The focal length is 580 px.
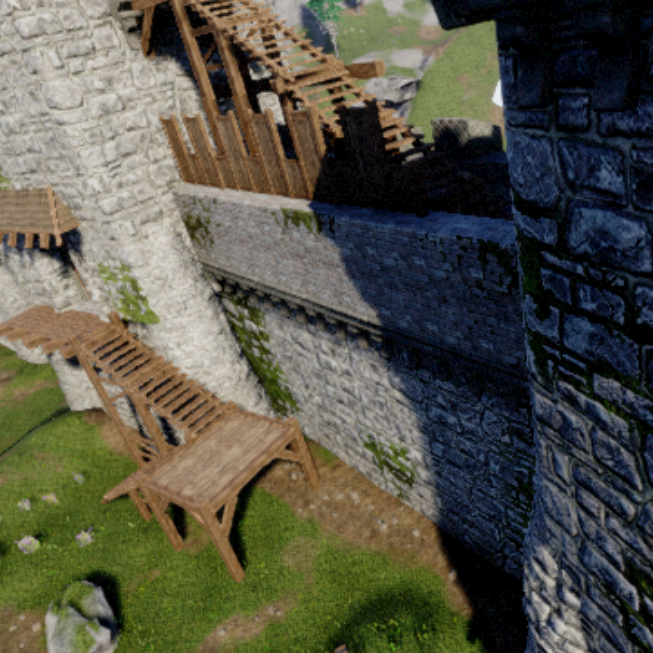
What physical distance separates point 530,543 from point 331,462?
39.4 feet

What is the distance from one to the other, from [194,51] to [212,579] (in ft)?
52.4

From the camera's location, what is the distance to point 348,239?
1315cm

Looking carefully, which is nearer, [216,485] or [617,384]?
[617,384]

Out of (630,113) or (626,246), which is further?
(626,246)

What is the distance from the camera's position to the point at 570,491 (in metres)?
7.58

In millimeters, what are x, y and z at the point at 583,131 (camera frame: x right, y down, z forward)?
(2345, -1758, 5116)

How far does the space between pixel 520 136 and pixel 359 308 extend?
27.5 feet

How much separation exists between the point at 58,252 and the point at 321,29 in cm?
6372

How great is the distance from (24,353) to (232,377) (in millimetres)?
20434

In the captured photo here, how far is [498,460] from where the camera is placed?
13119 mm

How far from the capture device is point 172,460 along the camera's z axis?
62.6ft

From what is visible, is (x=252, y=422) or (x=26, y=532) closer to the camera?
(x=252, y=422)

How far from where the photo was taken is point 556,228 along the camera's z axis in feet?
19.5

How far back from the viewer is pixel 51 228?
20569 mm

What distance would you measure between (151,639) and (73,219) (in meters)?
13.5

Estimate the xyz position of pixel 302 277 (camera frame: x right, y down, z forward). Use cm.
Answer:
(-53, -126, 1579)

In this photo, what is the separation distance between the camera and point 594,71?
15.7ft

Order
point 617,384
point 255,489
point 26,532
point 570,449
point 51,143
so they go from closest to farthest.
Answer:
point 617,384 → point 570,449 → point 51,143 → point 255,489 → point 26,532

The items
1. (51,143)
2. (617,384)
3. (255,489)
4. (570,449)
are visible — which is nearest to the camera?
(617,384)

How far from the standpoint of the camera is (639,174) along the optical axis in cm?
468

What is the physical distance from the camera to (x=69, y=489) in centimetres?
2452

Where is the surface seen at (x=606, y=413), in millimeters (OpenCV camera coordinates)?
(3207, 994, 6216)
